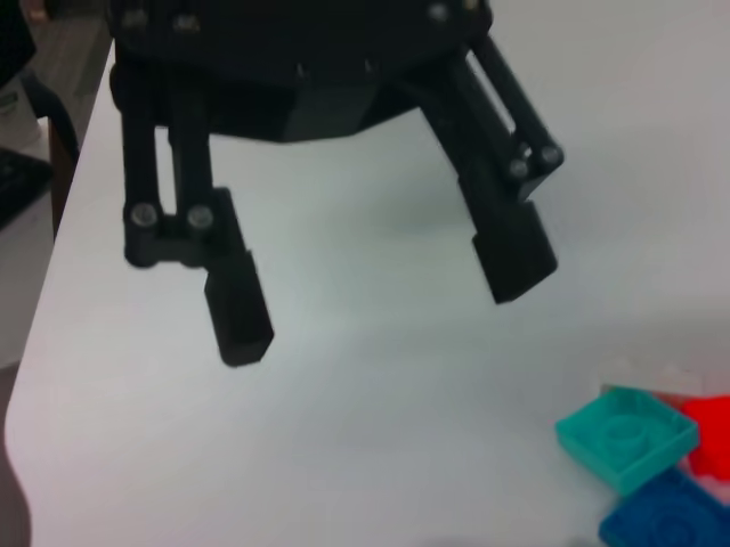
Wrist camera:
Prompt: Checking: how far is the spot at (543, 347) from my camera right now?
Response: 27cm

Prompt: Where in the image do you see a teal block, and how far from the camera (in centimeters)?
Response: (626, 433), 22cm

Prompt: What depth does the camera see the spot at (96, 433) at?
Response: 27cm

